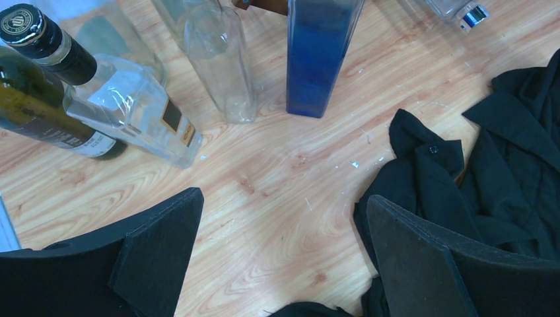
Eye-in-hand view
**Question:** Distance from the jaw tips to the blue bottle seen at (321,19) along the approach axis?
A) 26 cm
B) 42 cm
C) 17 cm
D) 65 cm
**Answer:** C

**Question:** The black cloth seen at (498,208), relative to the gripper: left side or right side?
A) left
B) right
**Answer:** B

**Question:** Is the blue bottle seen at (321,19) to the gripper's left or to its right?
A) right
B) left
**Answer:** A

**Question:** Approach-axis distance from fingertips to the black cloth seen at (498,208), please.
A) 83 cm
B) 22 cm
C) 11 cm
D) 43 cm
**Answer:** C

